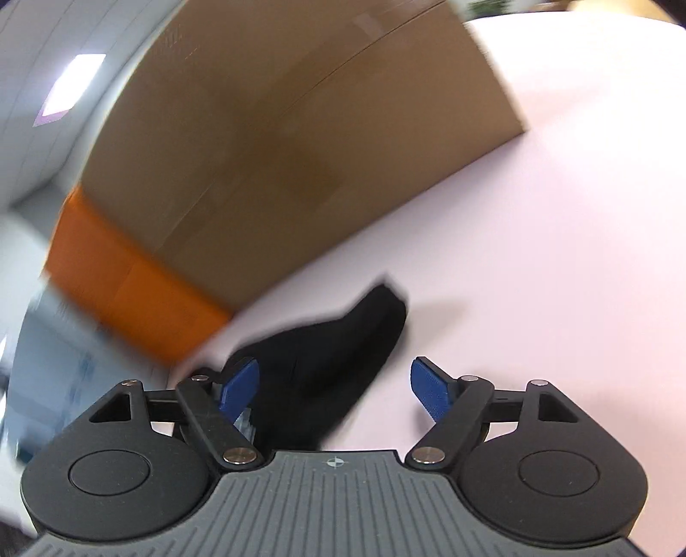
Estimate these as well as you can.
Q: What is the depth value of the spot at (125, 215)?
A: about 30.8 cm
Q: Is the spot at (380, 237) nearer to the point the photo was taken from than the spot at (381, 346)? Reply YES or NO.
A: NO
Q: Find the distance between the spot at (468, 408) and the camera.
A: about 7.5 cm
